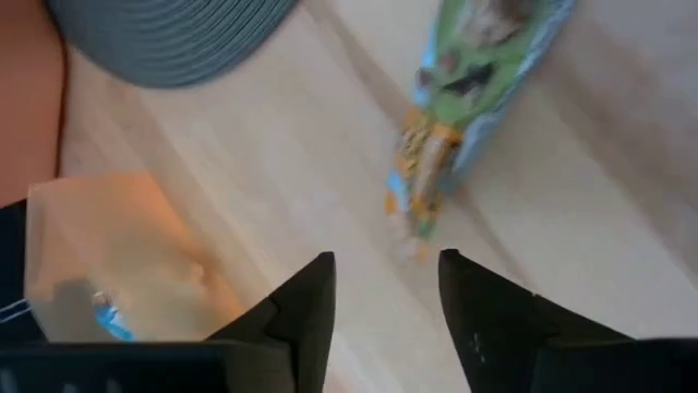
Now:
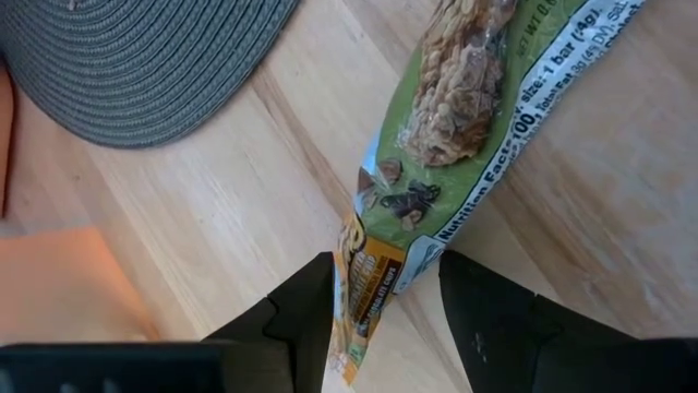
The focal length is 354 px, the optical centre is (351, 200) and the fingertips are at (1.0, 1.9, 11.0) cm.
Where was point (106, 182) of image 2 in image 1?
[160, 127]
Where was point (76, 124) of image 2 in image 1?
[127, 71]
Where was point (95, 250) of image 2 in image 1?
[150, 192]
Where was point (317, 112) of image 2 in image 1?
[367, 20]
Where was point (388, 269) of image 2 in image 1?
[450, 148]
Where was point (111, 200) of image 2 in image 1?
[165, 144]
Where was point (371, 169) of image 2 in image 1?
[430, 66]
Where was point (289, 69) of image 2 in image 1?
out of view
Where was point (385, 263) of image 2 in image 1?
[448, 144]
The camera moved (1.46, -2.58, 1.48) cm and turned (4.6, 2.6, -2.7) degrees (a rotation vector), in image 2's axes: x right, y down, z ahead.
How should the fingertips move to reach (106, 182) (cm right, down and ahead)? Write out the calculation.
Match in image 1: (160, 127)
Lens distortion: small
Corrected for the turn = (160, 127) rotated by (-4.6, -2.6, 2.7) degrees = (145, 145)
Shift in x = 145 - 106 = 39 px
Pixels from centre = 145 - 351 = -206 px
Depth = (focal length · move right - pixels from centre · move ahead) / shift = (354 · 1.46 - (-206) · 1.48) / 39 = (516.84 - (-304.88)) / 39 = 821.72 / 39 = 21.1 cm
Right of the camera ≈ -14.8 cm
Down from the camera ≈ -1.1 cm
From the fingertips = (right, down, depth) - fingertips = (-14.8, -1.1, 21.1) - (1.0, 1.9, 11.0) = (-15.8, -3.0, 10.1) cm
If I closed now, would that point be between the fingertips? no
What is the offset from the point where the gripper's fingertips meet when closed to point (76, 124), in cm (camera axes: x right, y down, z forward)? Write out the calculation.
Match in image 1: (127, 71)
Lens distortion: small
Corrected for the turn = (127, 71) rotated by (-4.6, -2.6, 2.7) degrees = (116, 88)
Shift in x = 116 - 76 = 40 px
Pixels from centre = 116 - 351 = -235 px
Depth = (focal length · move right - pixels from centre · move ahead) / shift = (354 · 1.46 - (-235) · 1.48) / 40 = (516.84 - (-347.8)) / 40 = 864.64 / 40 = 21.6 cm
Right of the camera ≈ -17.0 cm
Down from the camera ≈ -4.7 cm
From the fingertips = (right, down, depth) - fingertips = (-17.0, -4.7, 21.6) - (1.0, 1.9, 11.0) = (-18.0, -6.6, 10.6) cm
If I closed now, would that point be between the fingertips? no
